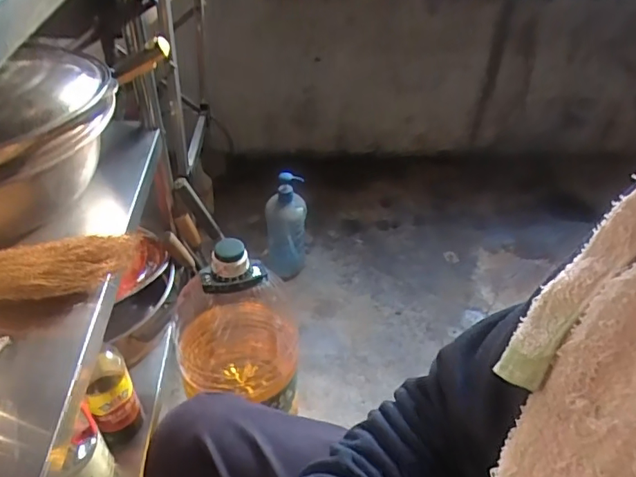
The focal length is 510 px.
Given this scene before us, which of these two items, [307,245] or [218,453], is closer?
[218,453]

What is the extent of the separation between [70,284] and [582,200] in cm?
200.9

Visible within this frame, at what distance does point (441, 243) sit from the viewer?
1.435 metres

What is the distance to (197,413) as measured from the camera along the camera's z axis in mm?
486

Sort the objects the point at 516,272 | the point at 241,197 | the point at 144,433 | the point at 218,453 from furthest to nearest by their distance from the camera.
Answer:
the point at 241,197, the point at 516,272, the point at 144,433, the point at 218,453

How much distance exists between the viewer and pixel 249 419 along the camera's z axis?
48.1 centimetres

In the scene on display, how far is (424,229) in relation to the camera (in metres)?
1.478

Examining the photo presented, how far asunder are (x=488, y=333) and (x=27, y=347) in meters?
0.482

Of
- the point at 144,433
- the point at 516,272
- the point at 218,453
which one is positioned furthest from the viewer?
the point at 516,272

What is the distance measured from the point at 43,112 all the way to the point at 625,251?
54.7 cm

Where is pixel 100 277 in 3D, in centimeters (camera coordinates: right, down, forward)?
(-24.9, 4.5, 58.6)

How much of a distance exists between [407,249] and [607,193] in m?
1.323

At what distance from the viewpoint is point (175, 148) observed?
43.37 inches

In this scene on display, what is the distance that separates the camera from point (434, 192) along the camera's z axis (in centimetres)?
161.9

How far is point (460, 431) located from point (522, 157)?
164.8cm

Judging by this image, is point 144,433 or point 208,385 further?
point 144,433

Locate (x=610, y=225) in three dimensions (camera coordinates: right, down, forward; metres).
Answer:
(0.138, -0.006, 0.241)

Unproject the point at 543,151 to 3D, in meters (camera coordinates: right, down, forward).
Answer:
(0.793, -0.308, 1.804)

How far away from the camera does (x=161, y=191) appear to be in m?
1.006

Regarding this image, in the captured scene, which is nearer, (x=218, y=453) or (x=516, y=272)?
(x=218, y=453)

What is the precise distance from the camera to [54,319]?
0.612 metres

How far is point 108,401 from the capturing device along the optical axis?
74.7cm

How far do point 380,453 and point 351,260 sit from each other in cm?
100.7
